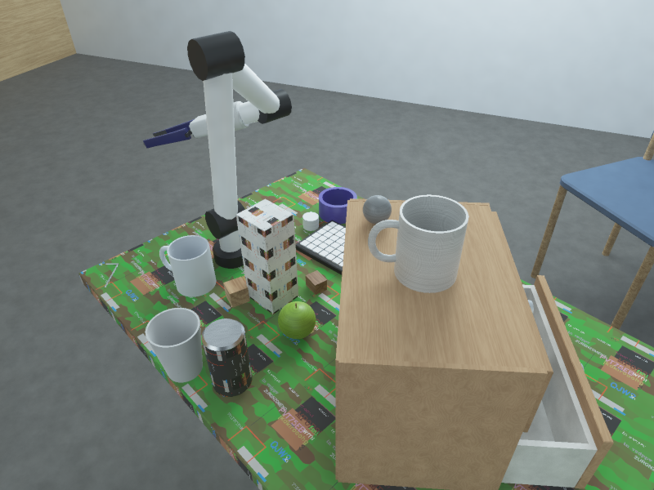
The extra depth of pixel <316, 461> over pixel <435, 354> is 7 inches.
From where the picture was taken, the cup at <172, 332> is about 33 inches away.
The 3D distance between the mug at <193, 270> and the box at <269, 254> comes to 7 inches.
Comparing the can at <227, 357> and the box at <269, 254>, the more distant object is the box.
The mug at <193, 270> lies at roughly 37 inches from the camera.
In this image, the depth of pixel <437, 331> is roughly 22 inches.
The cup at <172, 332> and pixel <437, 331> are 19 inches apart.
